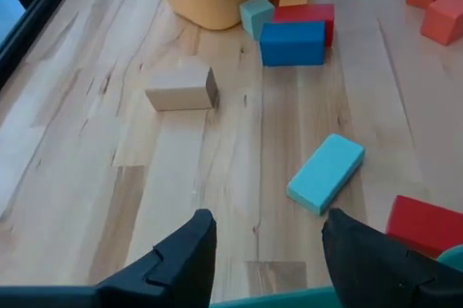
how far till the fingertips are even with the red block at (428, 227) Answer: 0.074 m
What lateral offset do the fingertips have to make up to be aligned with the blue block at (315, 185)? Answer: Right: 0.043 m
Must the jaws be moved left so they line up with the red block at (428, 227)? Yes or no? Answer: No
Along the approach axis only, how far from the fingertips to the teal block at (257, 9)? Answer: 0.267 m
sideways offset the plain wooden block at (182, 89) vs gripper Answer: Left: 0.063 m
How far should I advance the hand so its fingertips are level with the plain wooden block at (182, 89)? Answer: 0.195 m
